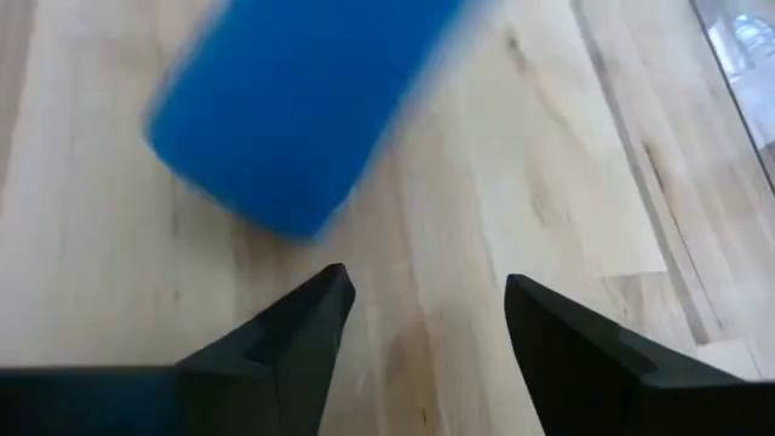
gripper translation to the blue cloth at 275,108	Left by 0.034 meters; up by 0.049 meters; back by 0.013 meters.
